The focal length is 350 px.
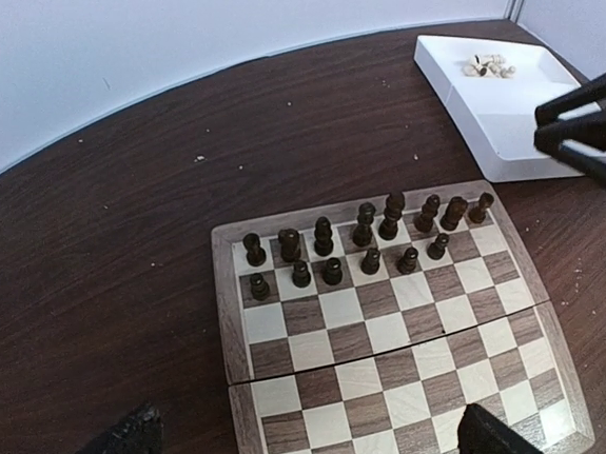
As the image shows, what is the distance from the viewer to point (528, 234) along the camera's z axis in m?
0.332

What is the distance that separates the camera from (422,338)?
25.7 cm

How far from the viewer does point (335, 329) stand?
266 millimetres

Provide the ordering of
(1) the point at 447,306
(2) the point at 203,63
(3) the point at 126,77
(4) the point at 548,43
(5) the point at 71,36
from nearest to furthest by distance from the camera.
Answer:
(1) the point at 447,306, (5) the point at 71,36, (3) the point at 126,77, (2) the point at 203,63, (4) the point at 548,43

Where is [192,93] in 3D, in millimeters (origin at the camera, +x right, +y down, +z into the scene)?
(-162, -197, 479)

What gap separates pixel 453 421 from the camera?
22.1 cm

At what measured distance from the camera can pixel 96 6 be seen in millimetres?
364

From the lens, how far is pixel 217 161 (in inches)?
15.73

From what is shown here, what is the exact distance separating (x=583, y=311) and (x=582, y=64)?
24.59 inches

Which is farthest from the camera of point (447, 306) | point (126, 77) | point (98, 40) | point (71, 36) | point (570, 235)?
point (126, 77)

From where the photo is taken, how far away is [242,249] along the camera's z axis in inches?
12.12

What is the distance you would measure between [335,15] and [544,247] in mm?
486

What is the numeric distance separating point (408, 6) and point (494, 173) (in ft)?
1.376

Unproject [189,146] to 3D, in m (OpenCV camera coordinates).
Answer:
(-0.140, -0.100, 0.416)

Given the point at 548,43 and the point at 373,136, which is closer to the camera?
the point at 373,136

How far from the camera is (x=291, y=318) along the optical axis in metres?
0.272

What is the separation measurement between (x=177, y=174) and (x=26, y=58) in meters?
0.305

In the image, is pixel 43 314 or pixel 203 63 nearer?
pixel 43 314

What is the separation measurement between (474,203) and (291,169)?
198 mm

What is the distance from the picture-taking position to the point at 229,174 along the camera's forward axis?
0.388 metres

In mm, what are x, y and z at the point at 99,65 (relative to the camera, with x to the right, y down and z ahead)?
(-300, -242, 431)

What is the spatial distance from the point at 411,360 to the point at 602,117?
21.2 cm
